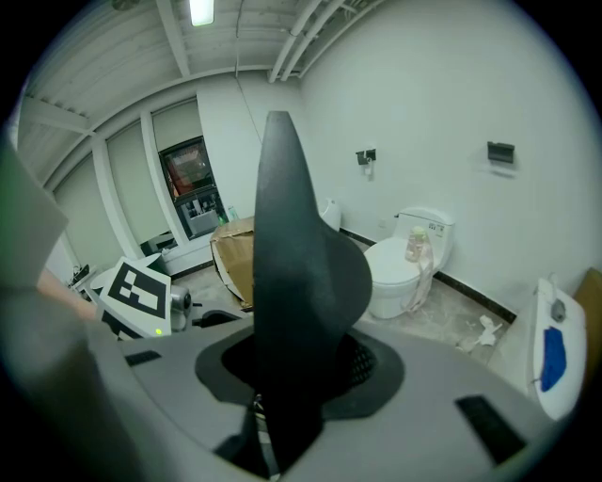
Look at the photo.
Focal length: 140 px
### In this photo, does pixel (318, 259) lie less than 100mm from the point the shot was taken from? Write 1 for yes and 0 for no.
1

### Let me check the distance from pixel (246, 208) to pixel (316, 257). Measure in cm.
around 210.1cm

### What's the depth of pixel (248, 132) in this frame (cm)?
around 159.7cm

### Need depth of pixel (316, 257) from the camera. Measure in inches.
around 2.4in

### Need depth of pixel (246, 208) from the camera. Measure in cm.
around 193.8cm

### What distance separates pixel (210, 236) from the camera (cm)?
around 198.3cm

